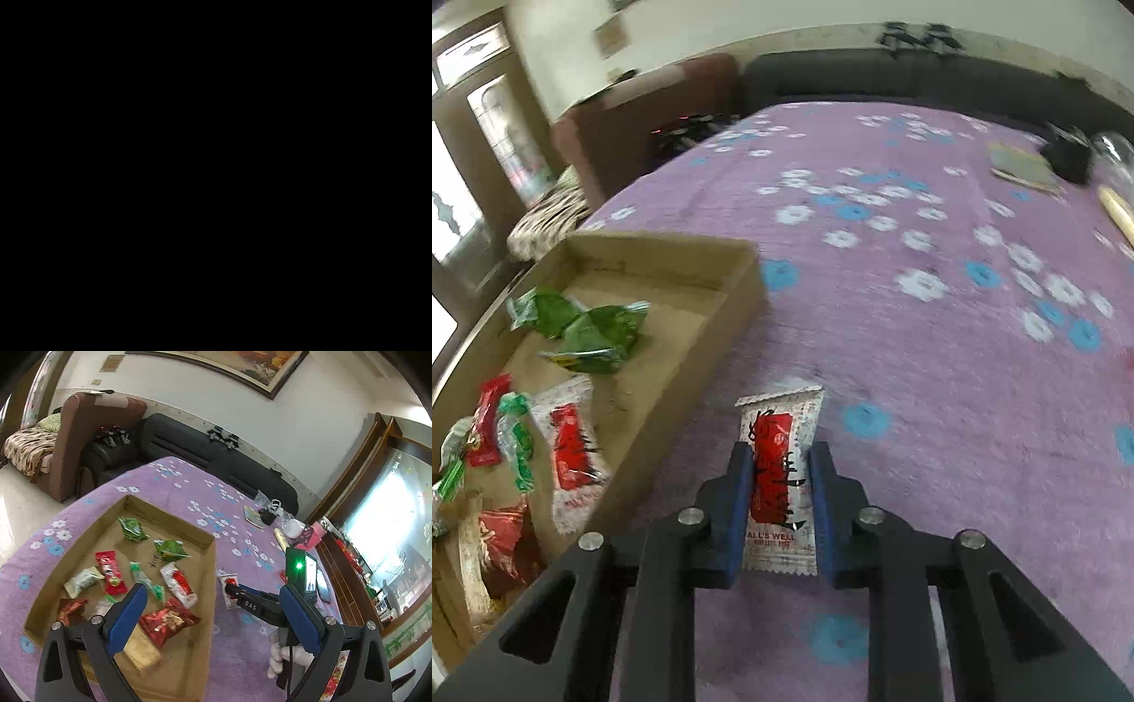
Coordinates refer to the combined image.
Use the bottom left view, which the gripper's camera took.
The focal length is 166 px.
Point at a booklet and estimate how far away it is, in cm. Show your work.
Location: (252, 517)
Opposite edges: (243, 511), (263, 523)
Apparent size = sqrt((263 - 243)**2 + (523 - 511)**2) = 23 px
True size ~ 9.1 cm
Depth = focal length * true size / apparent size = 166 * 9.1 / 23 = 65.7 cm
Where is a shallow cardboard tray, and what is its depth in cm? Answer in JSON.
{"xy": [211, 566], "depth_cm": 28.3}
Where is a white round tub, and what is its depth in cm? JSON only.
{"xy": [294, 527], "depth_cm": 64.7}
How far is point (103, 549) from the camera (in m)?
0.22
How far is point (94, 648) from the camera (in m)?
0.04
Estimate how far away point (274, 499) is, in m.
1.57
